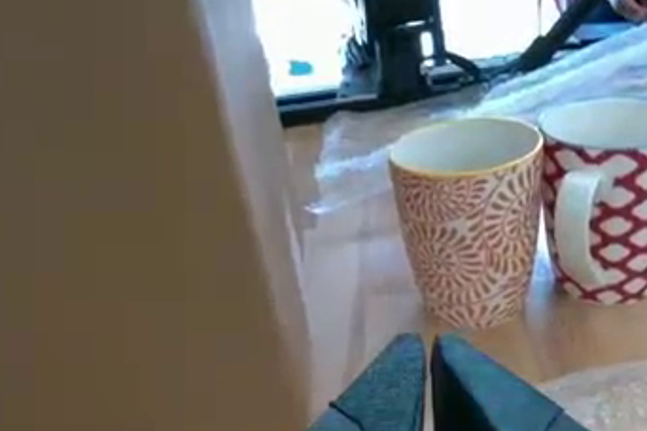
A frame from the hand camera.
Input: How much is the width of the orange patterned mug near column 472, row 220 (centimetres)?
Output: 7.5 centimetres
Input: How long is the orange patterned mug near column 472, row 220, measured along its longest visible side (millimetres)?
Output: 126 millimetres
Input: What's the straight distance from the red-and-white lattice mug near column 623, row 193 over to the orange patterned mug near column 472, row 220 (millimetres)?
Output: 82 millimetres
